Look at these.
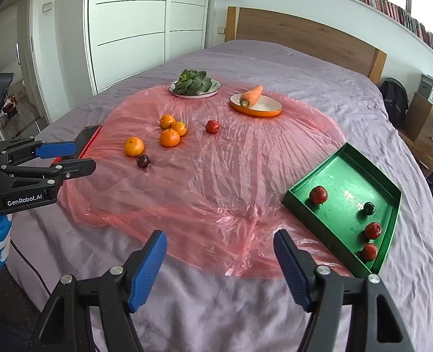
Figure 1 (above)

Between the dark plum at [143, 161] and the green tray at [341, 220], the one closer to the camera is the green tray.
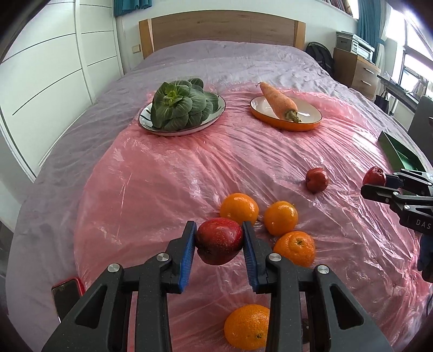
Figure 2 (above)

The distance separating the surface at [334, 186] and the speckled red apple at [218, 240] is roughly 192 mm.
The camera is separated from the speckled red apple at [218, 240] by 95 mm.
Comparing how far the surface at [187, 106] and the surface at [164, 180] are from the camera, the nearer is the surface at [164, 180].
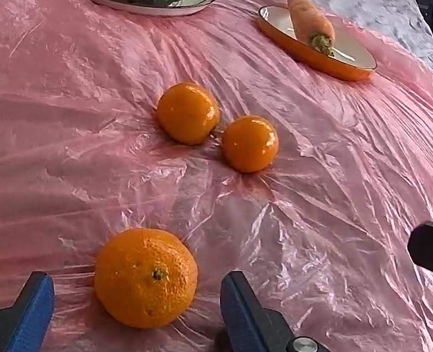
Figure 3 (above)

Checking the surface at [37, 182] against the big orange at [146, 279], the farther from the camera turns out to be the surface at [37, 182].
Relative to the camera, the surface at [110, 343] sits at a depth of 125 mm.
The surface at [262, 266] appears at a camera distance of 176 mm.
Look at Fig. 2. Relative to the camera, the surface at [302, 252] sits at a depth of 126 mm.
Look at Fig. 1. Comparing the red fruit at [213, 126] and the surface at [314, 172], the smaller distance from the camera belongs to the surface at [314, 172].
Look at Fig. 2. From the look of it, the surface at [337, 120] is 323 mm from the camera.
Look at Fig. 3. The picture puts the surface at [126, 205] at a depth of 167 mm.
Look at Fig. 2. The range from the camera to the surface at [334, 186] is 192 mm.
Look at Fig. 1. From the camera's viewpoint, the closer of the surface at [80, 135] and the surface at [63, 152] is the surface at [63, 152].
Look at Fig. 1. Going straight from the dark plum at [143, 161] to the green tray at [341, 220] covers 399 mm.
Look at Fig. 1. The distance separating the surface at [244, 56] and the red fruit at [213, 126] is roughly 1041 mm.
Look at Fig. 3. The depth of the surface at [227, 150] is 214 mm.
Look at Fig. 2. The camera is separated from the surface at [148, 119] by 312 mm.
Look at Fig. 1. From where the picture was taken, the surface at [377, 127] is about 631 mm away.
